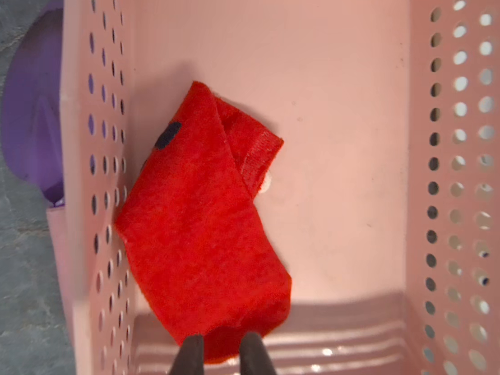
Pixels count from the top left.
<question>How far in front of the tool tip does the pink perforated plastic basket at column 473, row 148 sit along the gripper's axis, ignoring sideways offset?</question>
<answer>10.0 centimetres along the approach axis.</answer>
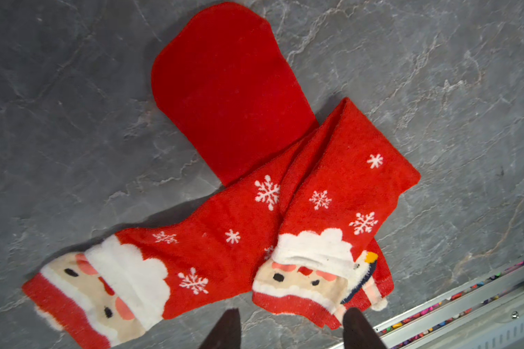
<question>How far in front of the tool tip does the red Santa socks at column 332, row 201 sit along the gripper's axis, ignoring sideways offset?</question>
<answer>8.4 centimetres along the approach axis.</answer>
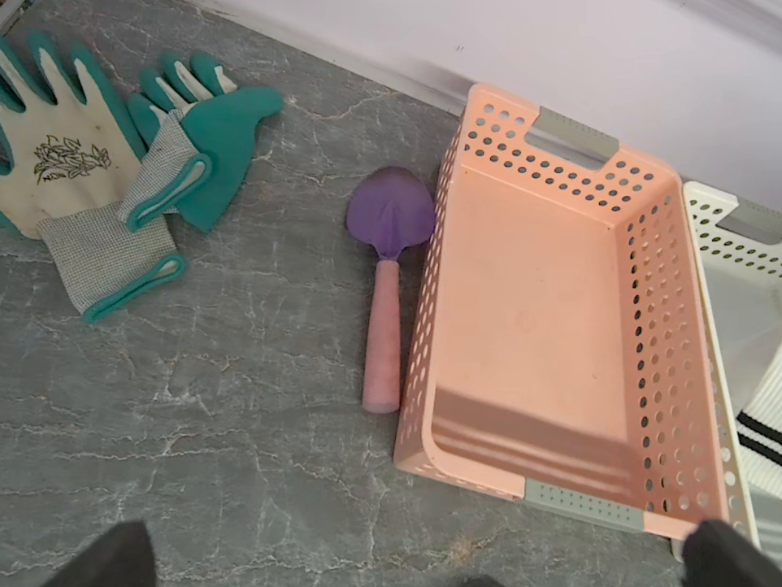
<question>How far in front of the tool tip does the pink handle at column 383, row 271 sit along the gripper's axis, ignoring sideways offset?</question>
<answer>29.6 centimetres along the approach axis.</answer>
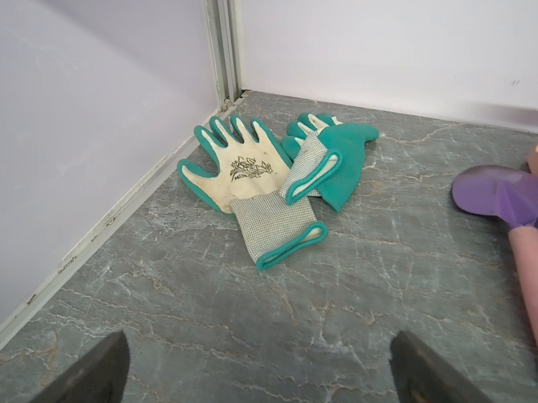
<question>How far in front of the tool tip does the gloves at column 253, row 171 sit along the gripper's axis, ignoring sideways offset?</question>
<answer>20.5 centimetres along the approach axis.</answer>
